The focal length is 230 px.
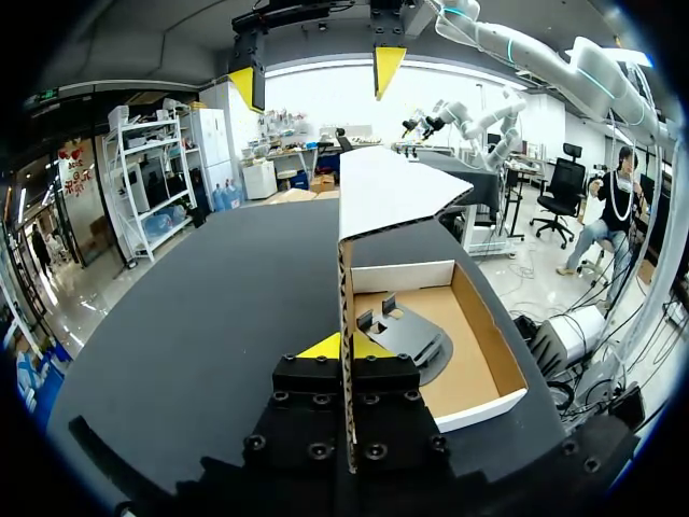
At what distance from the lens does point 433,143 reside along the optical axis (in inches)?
157.30

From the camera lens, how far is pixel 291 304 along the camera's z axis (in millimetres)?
286

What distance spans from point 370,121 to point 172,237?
424.9cm

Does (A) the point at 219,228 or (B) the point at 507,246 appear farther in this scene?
(B) the point at 507,246

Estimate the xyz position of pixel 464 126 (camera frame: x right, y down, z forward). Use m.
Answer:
(0.705, -0.757, 1.076)

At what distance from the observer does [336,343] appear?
0.323ft

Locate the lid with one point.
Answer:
(388, 189)

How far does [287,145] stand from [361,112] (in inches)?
66.80

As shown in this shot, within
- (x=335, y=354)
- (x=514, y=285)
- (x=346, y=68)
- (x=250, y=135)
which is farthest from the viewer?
(x=250, y=135)

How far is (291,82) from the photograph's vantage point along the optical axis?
3786 millimetres

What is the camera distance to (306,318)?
0.262 metres

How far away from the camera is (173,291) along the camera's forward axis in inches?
12.66

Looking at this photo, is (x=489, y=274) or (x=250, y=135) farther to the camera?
(x=250, y=135)

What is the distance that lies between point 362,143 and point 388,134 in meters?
0.700

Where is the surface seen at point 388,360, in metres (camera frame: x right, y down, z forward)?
(0.017, 0.043, 0.084)

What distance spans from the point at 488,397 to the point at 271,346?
0.744 ft

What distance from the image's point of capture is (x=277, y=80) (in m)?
3.748

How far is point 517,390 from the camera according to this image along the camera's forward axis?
0.123m
